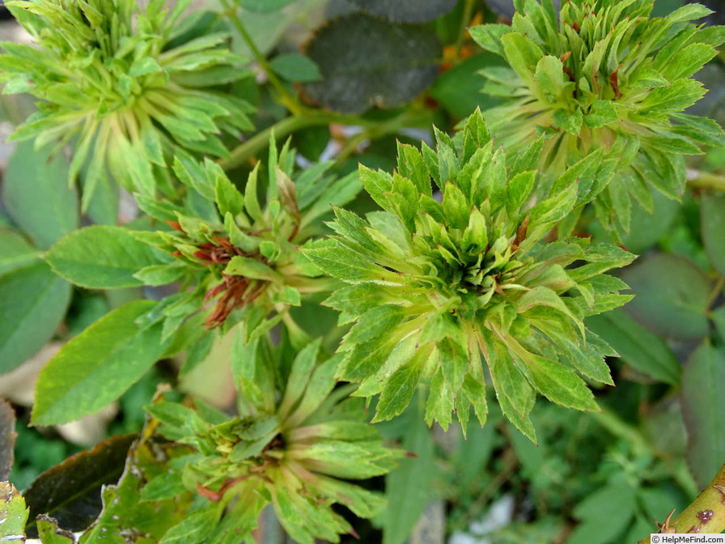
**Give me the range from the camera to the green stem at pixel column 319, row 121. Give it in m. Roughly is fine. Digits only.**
0.18

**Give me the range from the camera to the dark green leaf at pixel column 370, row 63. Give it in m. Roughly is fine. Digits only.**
0.18

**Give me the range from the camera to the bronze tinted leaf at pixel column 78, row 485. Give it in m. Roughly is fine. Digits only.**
0.15

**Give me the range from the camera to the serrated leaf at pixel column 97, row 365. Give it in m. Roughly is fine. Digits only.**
0.15

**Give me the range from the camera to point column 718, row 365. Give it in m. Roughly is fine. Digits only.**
0.16

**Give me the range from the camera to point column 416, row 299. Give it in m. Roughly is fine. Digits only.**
0.12

